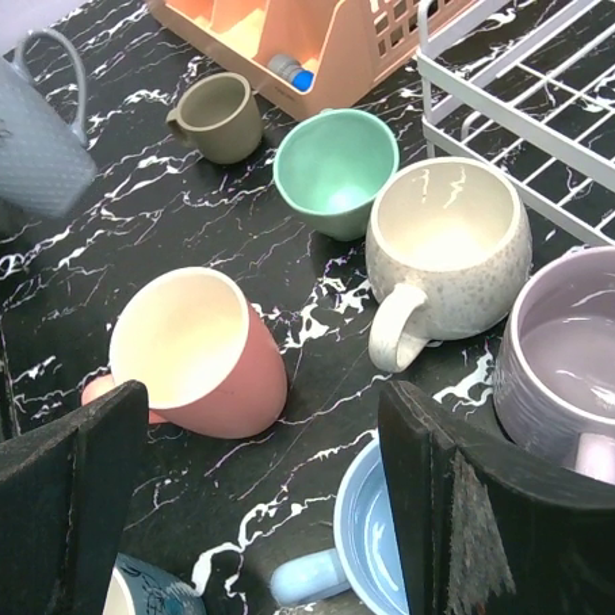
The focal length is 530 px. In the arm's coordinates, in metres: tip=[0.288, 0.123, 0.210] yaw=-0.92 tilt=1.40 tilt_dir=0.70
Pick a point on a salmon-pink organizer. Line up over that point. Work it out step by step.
Salmon-pink organizer: at (350, 41)
Where the gripper would land: (341, 481)
Gap right in the picture ≈ 0.025 m
Gap up in the picture ≈ 0.347 m
Picture right, in the arm's axes = (cos(yaw), sin(yaw)) = (cos(-0.92), sin(-0.92)) = (0.606, -0.796)
Picture up, in the arm's axes = (-sin(yaw), cos(yaw)) = (0.796, 0.606)
Move = gap right × picture right + gap up × picture up = 0.025 × (0.606, -0.796) + 0.347 × (0.796, 0.606) = (0.291, 0.190) m
New position = tip + move = (0.288, 0.123) + (0.291, 0.190) = (0.579, 0.313) m
Distance to move = √(0.291² + 0.190²) = 0.348 m
Lined up already (within 0.02 m)? 0.348 ≥ 0.02, so no
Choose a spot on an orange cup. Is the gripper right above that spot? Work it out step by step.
Orange cup: at (190, 337)
Where the gripper would land: (341, 481)
Gap right in the picture ≈ -0.089 m
Gap up in the picture ≈ 0.096 m
Picture right, in the arm's axes = (cos(yaw), sin(yaw)) = (cos(-0.92), sin(-0.92)) = (0.606, -0.796)
Picture up, in the arm's axes = (-sin(yaw), cos(yaw)) = (0.796, 0.606)
Move = gap right × picture right + gap up × picture up = -0.089 × (0.606, -0.796) + 0.096 × (0.796, 0.606) = (0.022, 0.129) m
New position = tip + move = (0.288, 0.123) + (0.022, 0.129) = (0.310, 0.252) m
Distance to move = √(0.022² + 0.129²) = 0.131 m
Lined up (within 0.02 m)? 0.131 ≥ 0.02, so no
